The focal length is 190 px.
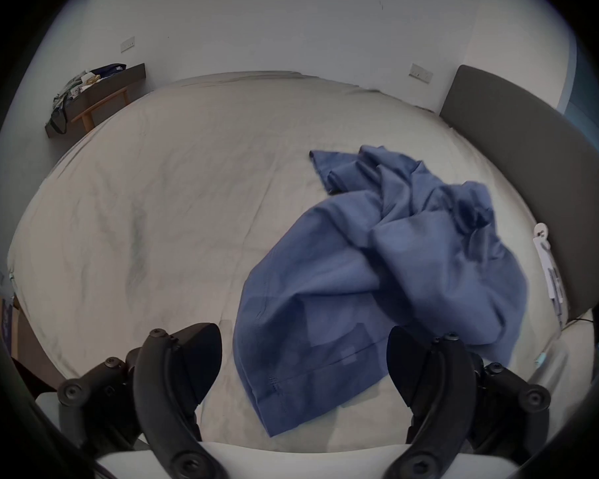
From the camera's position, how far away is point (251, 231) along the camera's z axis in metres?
0.179

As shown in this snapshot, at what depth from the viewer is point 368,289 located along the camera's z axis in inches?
5.46

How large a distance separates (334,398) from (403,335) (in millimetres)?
73

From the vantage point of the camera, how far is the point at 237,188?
0.213 m

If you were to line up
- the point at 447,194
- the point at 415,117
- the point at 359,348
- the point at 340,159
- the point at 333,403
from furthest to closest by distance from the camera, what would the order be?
1. the point at 415,117
2. the point at 340,159
3. the point at 447,194
4. the point at 359,348
5. the point at 333,403

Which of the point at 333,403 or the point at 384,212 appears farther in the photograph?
the point at 384,212

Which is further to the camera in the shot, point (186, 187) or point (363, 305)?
point (186, 187)

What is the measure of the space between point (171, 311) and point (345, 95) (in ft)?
2.896

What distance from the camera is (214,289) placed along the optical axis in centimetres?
14.2

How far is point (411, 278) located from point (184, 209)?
0.230 metres

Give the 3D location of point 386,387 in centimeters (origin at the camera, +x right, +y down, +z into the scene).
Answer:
(6.8, 11.9, 11.0)

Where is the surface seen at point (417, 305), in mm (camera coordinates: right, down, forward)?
(85, 48, 115)

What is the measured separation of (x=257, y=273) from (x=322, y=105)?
0.541 metres

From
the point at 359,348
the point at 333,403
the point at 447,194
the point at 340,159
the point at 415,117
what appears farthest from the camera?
the point at 415,117

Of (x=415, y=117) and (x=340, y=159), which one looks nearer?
(x=340, y=159)

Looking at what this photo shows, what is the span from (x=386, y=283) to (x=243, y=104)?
54.2 centimetres

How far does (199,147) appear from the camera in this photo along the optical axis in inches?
10.47

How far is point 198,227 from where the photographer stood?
175mm

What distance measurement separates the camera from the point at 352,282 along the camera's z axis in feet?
0.441

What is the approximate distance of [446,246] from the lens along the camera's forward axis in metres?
0.129

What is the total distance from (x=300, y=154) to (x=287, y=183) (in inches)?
3.08

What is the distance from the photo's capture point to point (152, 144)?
0.273 m

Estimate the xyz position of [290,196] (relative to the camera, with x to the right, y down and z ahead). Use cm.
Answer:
(-1.1, -5.0, 21.3)
